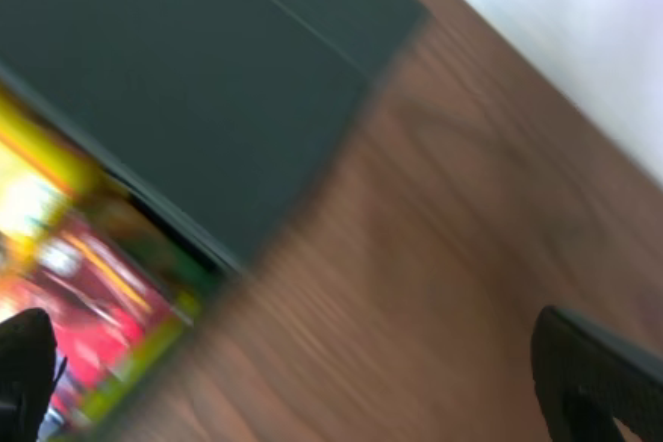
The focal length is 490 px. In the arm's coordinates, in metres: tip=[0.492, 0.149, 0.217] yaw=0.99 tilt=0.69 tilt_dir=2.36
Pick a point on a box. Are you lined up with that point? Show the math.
Box: pixel (194, 46)
Where the gripper would land if lowered vertically: (229, 307)
Gap right in the image ~ -0.030 m
Gap up in the image ~ 0.156 m
Image right, in the arm's axes = (cos(yaw), sin(yaw)) = (cos(0.99), sin(0.99)) = (0.549, 0.836)
Image up, in the arm's axes = (-sin(yaw), cos(yaw)) = (-0.836, 0.549)
Move = gap right * image right + gap up * image up = -0.030 * (0.549, 0.836) + 0.156 * (-0.836, 0.549) = (-0.147, 0.061) m
Target = tip + move = (0.492, 0.149) + (-0.147, 0.061) = (0.345, 0.210) m
Distance to move = sqrt((-0.147)**2 + 0.061**2) = 0.159 m
Lined up (within 0.02 m)? 0.159 >= 0.02, so no
